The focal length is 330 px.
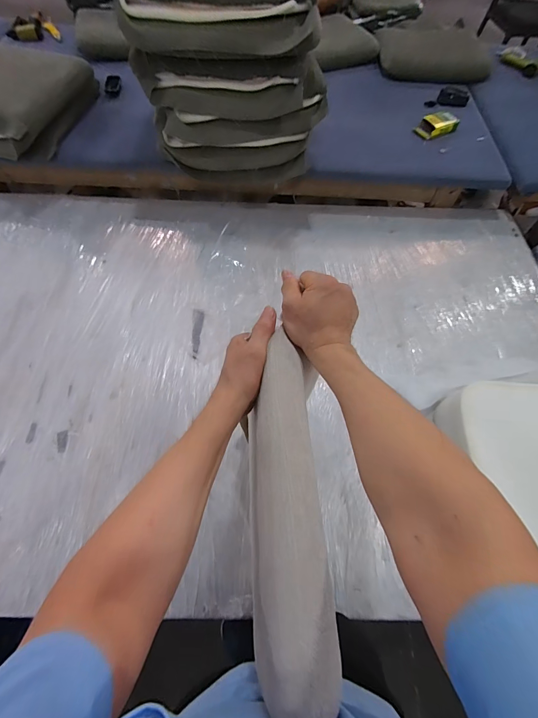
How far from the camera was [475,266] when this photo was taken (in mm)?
1060

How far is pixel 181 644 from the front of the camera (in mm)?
862

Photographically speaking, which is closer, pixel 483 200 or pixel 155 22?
pixel 155 22

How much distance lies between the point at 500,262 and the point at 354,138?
628 millimetres

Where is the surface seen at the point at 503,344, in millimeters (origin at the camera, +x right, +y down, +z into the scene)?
(673, -42, 954)

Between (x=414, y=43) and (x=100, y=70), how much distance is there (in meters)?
1.258

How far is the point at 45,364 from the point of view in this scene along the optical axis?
86.9 cm

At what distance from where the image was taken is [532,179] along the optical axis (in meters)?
1.081

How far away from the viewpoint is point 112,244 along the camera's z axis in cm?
107.6

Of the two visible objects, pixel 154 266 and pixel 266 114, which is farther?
pixel 154 266

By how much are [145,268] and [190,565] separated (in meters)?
0.823

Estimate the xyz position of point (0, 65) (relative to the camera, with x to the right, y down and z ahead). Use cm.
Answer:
(-77.5, -84.7, 95.8)

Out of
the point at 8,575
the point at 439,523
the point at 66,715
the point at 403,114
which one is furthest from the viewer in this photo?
the point at 403,114

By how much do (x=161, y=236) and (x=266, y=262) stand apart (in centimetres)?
36.1

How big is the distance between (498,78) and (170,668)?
2.281 metres

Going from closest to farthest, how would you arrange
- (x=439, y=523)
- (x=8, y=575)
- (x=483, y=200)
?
(x=439, y=523) < (x=8, y=575) < (x=483, y=200)

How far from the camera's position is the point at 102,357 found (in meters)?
0.881

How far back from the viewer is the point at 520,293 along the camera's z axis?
101.0 cm

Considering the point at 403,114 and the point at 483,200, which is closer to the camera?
the point at 403,114

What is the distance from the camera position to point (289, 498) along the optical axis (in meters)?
0.322

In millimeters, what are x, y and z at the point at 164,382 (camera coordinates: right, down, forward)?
(-270, 60, 861)

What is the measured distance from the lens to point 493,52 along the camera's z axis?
4.417ft

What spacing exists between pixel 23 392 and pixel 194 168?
79.0 centimetres
